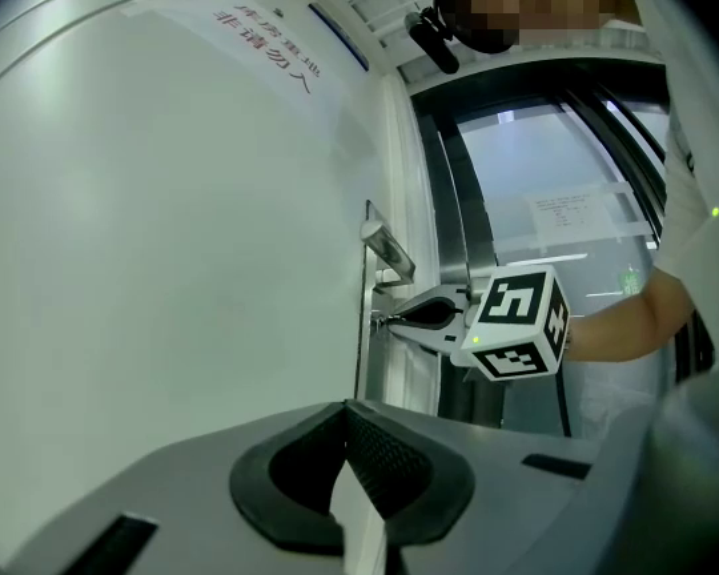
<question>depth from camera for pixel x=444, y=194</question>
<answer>0.744 meters.</answer>
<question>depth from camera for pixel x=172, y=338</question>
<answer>0.091 meters.</answer>
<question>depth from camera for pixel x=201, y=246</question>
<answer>0.114 meters.</answer>
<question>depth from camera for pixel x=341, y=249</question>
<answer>0.248 meters.</answer>
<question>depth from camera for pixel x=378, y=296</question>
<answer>0.288 meters.</answer>
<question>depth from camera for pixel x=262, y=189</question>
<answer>0.161 meters.</answer>
